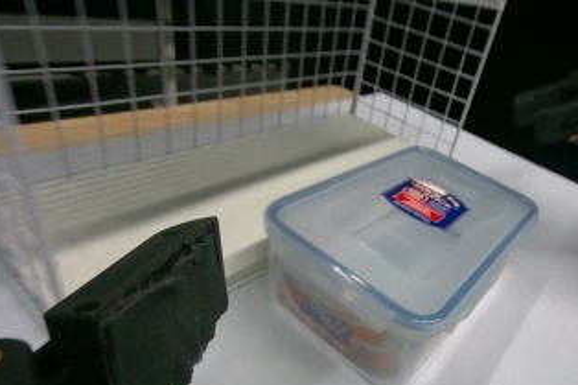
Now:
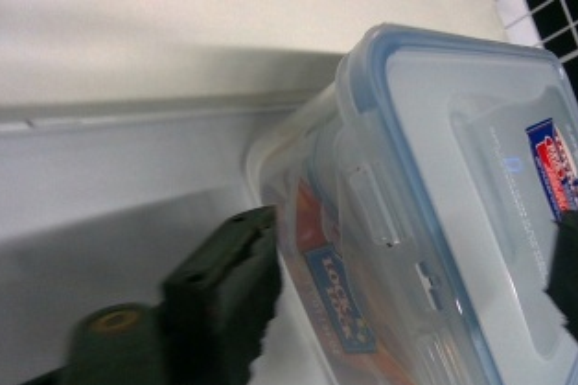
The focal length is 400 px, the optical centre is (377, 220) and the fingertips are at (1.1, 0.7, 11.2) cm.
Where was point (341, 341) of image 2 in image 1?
[342, 340]
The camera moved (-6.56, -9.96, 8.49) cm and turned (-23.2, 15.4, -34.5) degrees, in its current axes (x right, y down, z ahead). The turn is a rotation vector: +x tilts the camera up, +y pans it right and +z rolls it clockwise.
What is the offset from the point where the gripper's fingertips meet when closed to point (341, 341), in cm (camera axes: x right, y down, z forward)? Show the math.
Match in image 1: (342, 340)
Lens distortion: small
With the camera's turn undone = (342, 340) rotated by (23.2, -15.4, 34.5) degrees = (218, 109)
Disparity in y = 109 - 341 = -232 px
Pixels from centre = 109 - 220 = -111 px
Depth = (focal length × move down - pixels from centre × move ahead) / disparity = (400 × (-9.96) - (-111) × 8.49) / (-232) = (-3984 - (-942.39)) / (-232) = -3041.61 / (-232) = 13.1 cm
Right of the camera = (x - centre x) × depth / focal length = (341 - 377) × 13.1 / 400 = -1.2 cm
Down from the camera = (y - centre y) × depth / focal length = (341 - 220) × 13.1 / 400 = 4.0 cm
From the fingertips = (right, down, depth) - fingertips = (-1.2, 4.0, 13.1) - (1.1, 0.7, 11.2) = (-2.3, 3.3, 1.9) cm
Between the fingers? no
